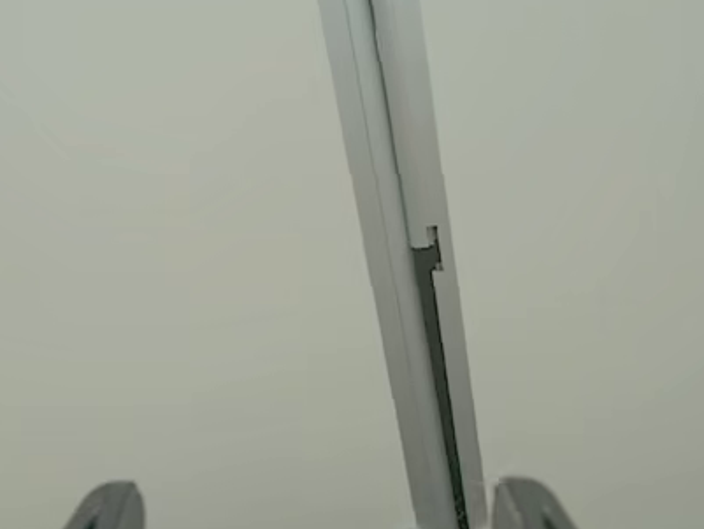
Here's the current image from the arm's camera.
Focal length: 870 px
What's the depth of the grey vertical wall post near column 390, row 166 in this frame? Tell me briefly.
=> Around 66.7 cm.
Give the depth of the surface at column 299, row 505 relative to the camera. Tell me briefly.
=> Roughly 73.7 cm from the viewpoint.
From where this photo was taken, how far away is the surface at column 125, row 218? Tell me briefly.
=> Close to 70.5 cm.
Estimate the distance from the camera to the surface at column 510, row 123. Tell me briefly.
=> Close to 64.3 cm.
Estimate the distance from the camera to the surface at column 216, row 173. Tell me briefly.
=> Somewhere near 68.5 cm.
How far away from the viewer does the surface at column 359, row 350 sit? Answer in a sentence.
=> It's about 69.8 cm away.
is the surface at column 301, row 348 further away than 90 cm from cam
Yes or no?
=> No
